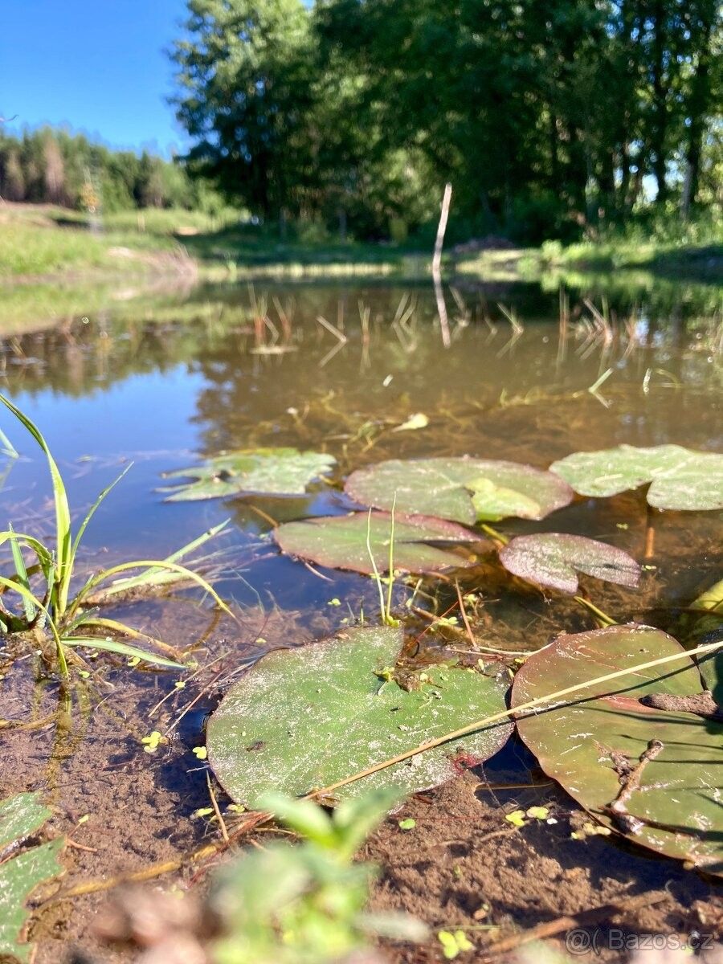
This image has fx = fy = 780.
What's the real length of the green lily pad at pixel (345,720), longest dimension? Round it.
=> Somewhere around 19 cm.
